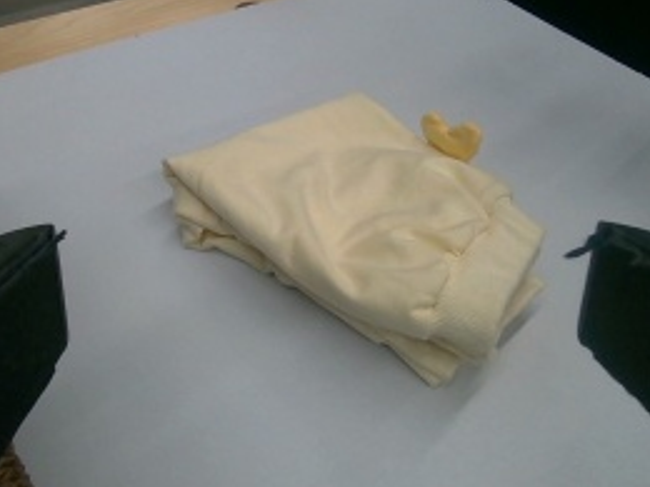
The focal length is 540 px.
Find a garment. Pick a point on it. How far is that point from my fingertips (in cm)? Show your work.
Where the fingertips would meet: pixel (311, 246), depth ≈ 11.4 cm
Garment: pixel (361, 221), depth ≈ 30.2 cm
Forward = object depth − fingertip depth = 30.2 − 11.4 = 18.8 cm
Right of the fingertips ≈ 4.4 cm
Down from the fingertips ≈ -0.1 cm
Total distance = √(forward² + right² + down²) = √(18.8² + 4.4² + (-0.1)²) = 19.3 cm
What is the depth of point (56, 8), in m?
1.619
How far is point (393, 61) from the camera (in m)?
0.486
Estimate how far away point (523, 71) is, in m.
0.505
